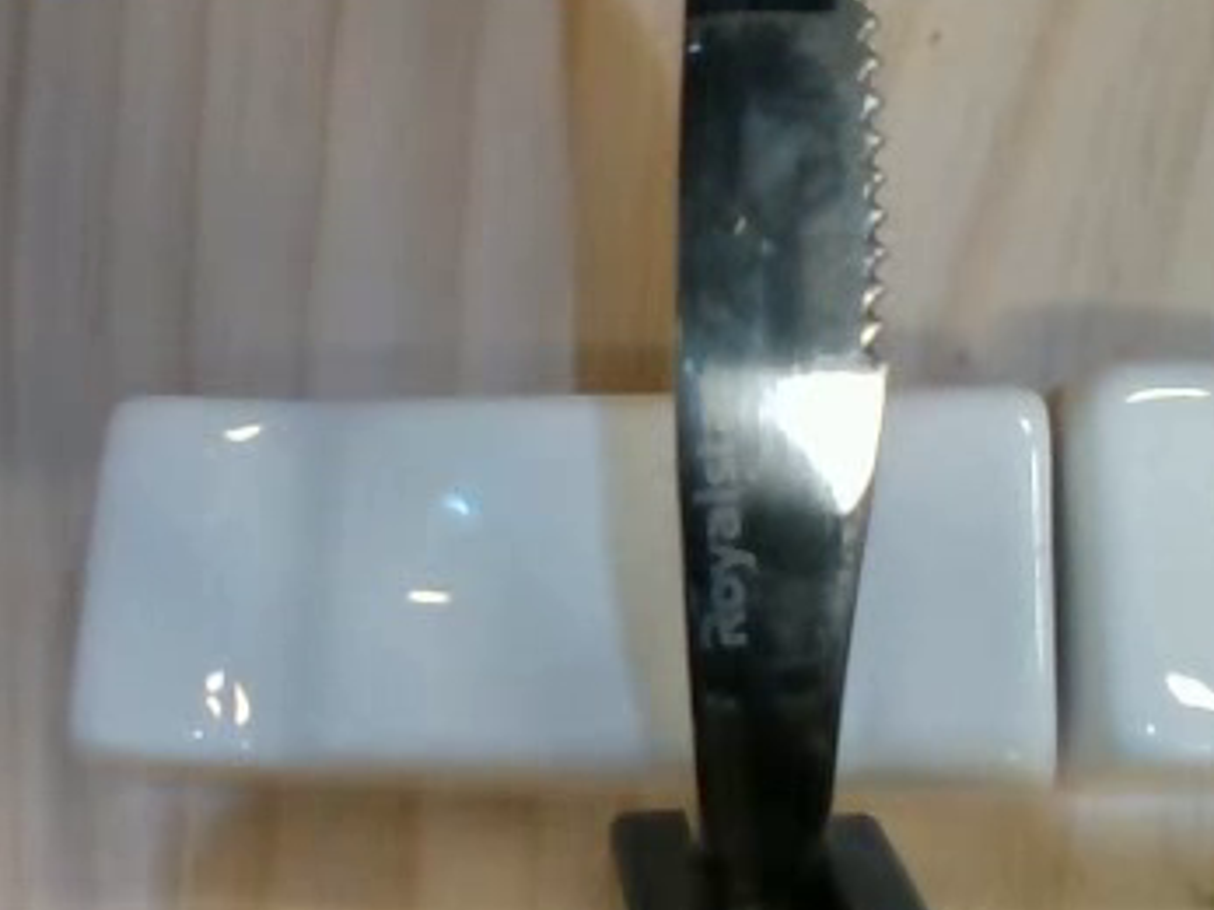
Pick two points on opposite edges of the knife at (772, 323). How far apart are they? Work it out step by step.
Real size ≈ 1.5 cm
Edge pixels: (680, 323), (876, 323)
Size in the image = 876 - 680 = 196 px
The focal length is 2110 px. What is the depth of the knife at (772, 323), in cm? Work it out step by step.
Depth = focal length · real size / size in the image = 2110 · 1.5 / 196 = 16.1 cm
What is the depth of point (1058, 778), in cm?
23.1
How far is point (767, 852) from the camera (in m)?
0.17
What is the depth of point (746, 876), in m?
0.17
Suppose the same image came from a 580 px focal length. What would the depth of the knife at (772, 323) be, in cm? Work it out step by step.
Depth = focal length · real size / size in the image = 580 · 1.5 / 196 = 4.4 cm
